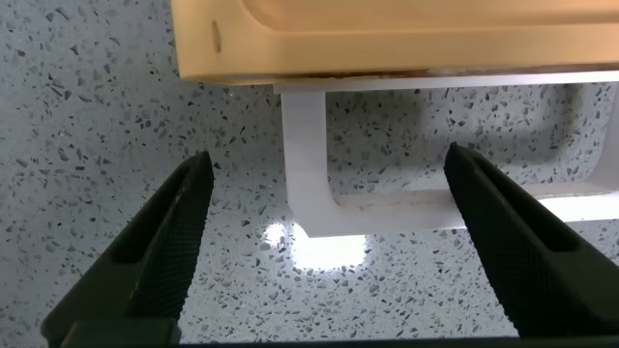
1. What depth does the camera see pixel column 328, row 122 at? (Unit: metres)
0.14
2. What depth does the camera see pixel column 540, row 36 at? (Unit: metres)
0.07
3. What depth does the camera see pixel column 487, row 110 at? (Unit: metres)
0.15
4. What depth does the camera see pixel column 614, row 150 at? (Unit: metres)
0.13
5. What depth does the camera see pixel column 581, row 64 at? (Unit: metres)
0.07
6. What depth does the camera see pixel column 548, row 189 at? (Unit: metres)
0.12
